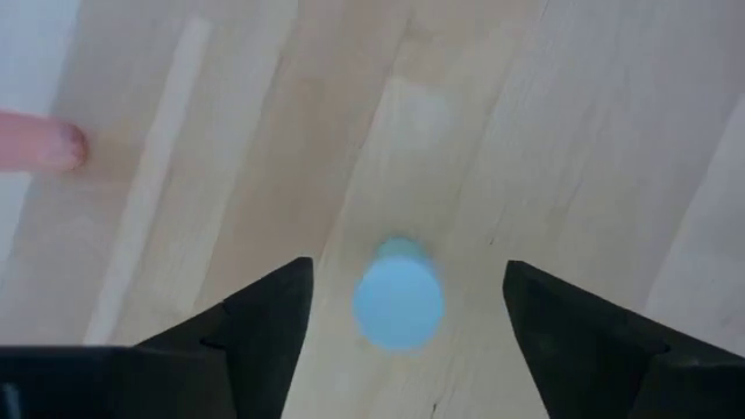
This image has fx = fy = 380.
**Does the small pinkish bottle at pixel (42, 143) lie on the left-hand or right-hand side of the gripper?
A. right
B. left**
B

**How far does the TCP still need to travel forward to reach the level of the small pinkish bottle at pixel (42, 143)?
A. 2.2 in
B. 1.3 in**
A

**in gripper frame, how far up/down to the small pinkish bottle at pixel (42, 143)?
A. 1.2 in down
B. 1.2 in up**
B

